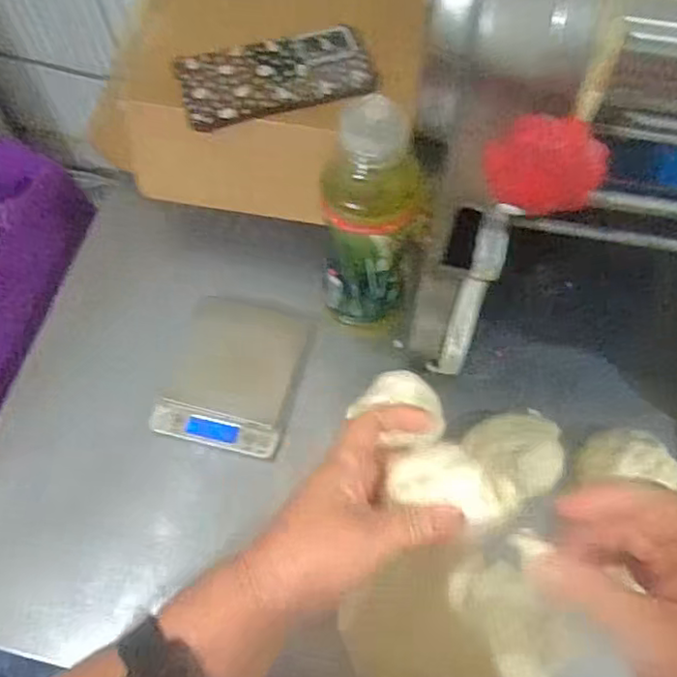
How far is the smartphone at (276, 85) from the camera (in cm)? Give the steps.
Edges: (181, 96), (368, 51)
Real span across the view ≈ 17.0 cm
Span in pixels = √((368 - 181)² + (96 - 51)²) = 192 px
Focal length ≈ 650 px
Distance from the camera = focal length · real span / span in pixels = 650 · 17.0 / 192 = 57.6 cm
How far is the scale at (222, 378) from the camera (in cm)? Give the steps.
Edges: (256, 300), (210, 447)
Real span across the view ≈ 13.1 cm
Span in pixels = √((256 - 210)² + (447 - 300)²) = 154 px
Distance from the camera = focal length · real span / span in pixels = 650 · 13.1 / 154 = 55.3 cm
